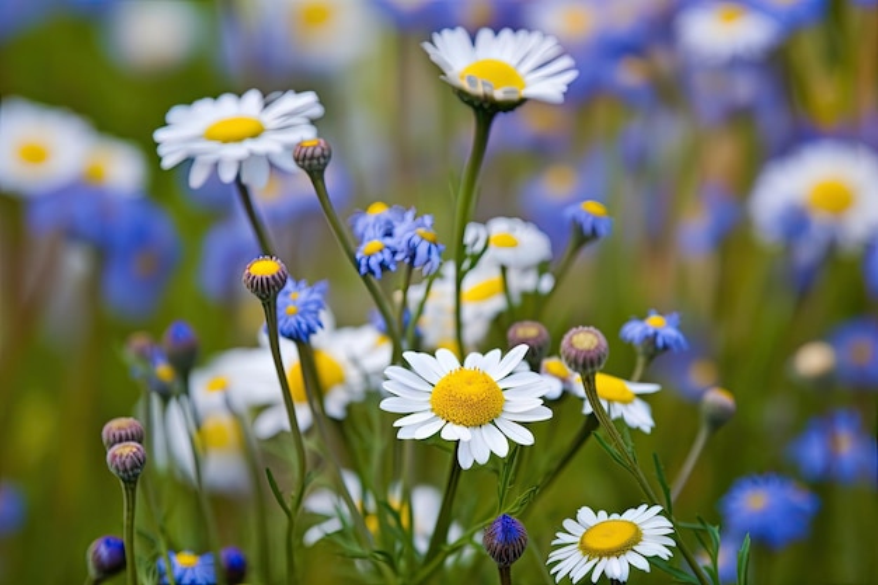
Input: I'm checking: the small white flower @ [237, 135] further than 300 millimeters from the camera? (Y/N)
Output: Y
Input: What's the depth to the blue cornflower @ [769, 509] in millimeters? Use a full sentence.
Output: Relative to the camera, the blue cornflower @ [769, 509] sits at a depth of 509 millimeters.
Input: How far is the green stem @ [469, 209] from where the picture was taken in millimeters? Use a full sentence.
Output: The distance from the camera to the green stem @ [469, 209] comes out to 431 millimeters.
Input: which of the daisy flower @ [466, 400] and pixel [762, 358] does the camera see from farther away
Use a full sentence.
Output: Of the daisy flower @ [466, 400] and pixel [762, 358], the camera is farther from pixel [762, 358].
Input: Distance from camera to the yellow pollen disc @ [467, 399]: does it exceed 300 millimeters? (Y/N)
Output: Y
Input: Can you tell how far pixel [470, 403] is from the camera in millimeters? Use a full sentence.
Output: The depth of pixel [470, 403] is 385 millimeters.
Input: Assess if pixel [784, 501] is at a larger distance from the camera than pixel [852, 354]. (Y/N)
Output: N
